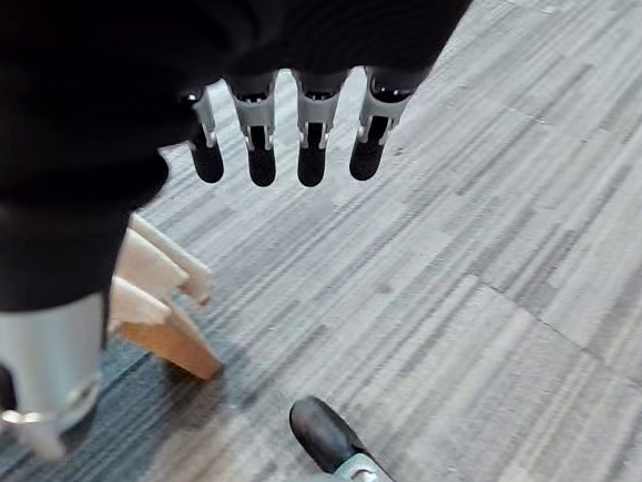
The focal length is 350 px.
Looking at the spot at (x=520, y=366) and the spot at (x=171, y=203), the one further back is the spot at (x=171, y=203).
The spot at (x=154, y=368) lies at a distance from the spot at (x=446, y=397) of about 45.4 centimetres.
The distance from the camera to the spot at (x=446, y=397) is 50.1 centimetres.
The distance from the spot at (x=297, y=218) to the spot at (x=520, y=366) is 44.5 centimetres.
The real-world distance between the spot at (x=171, y=203) and the spot at (x=610, y=283) is approximately 81.0 centimetres.
Seen from the camera, the spot at (x=297, y=218) lies at a depth of 69.6 centimetres.
The distance between the camera and the spot at (x=323, y=41) comes out to 7.3 centimetres.
The distance between the camera and the spot at (x=610, y=283) comes out to 57.9 centimetres.
